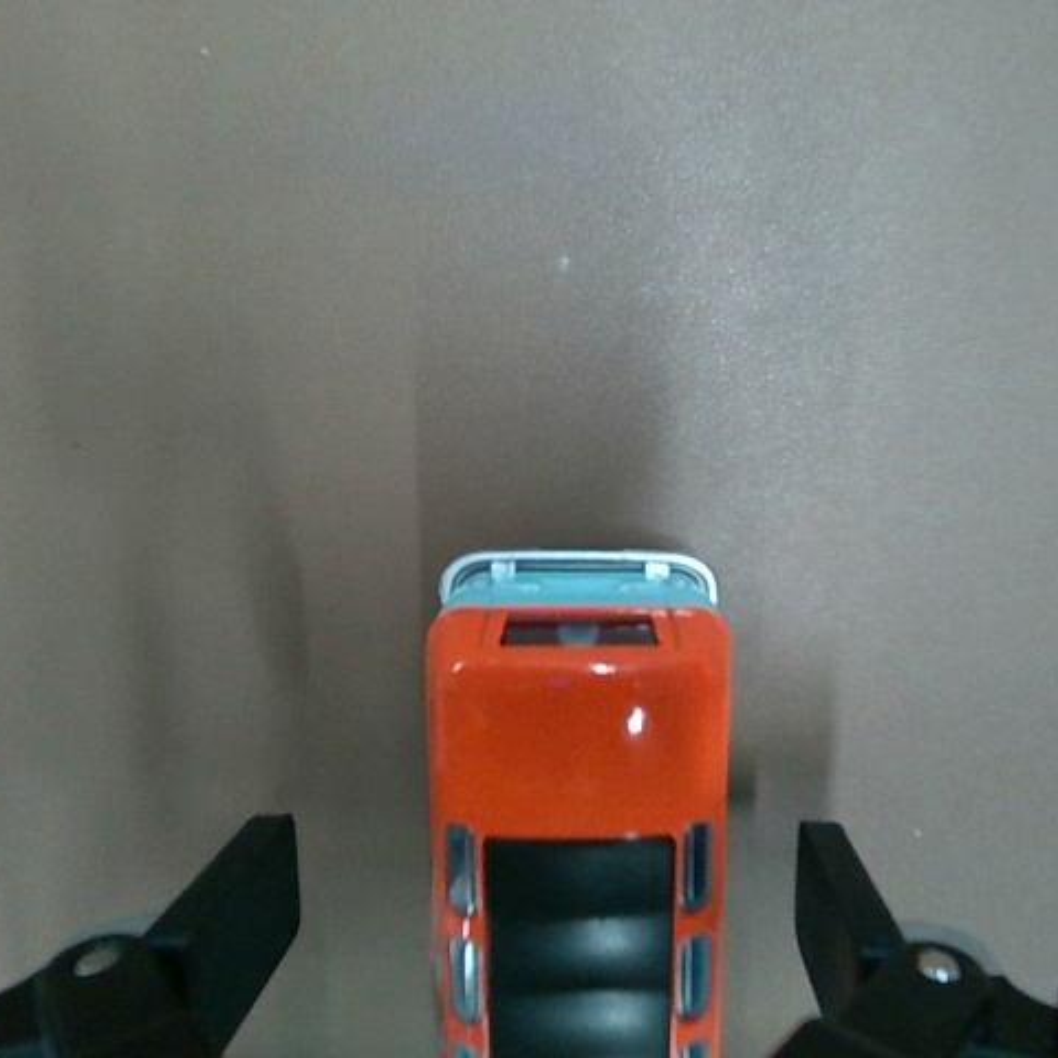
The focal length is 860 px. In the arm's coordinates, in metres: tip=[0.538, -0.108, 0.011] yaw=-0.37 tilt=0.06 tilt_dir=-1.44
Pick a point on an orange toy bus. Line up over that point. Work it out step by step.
Orange toy bus: pixel (574, 662)
Going straight down, the gripper lands at: (555, 842)
Offset right in the picture: about 0.005 m
Offset up in the picture: about 0.049 m
Picture right, in the arm's axes = (cos(yaw), sin(yaw)) = (cos(-0.37), sin(-0.37)) = (0.932, -0.362)
Picture up, in the arm's axes = (-sin(yaw), cos(yaw)) = (0.362, 0.932)
Move = offset right * picture right + offset up * picture up = 0.005 * (0.932, -0.362) + 0.049 * (0.362, 0.932) = (0.022, 0.044) m
Goal = tip + move = (0.538, -0.108) + (0.022, 0.044) = (0.560, -0.064) m
Distance to move = sqrt(0.022^2 + 0.044^2) = 0.049 m
Already lined up (within 0.02 m)? 0.049 >= 0.02, so no
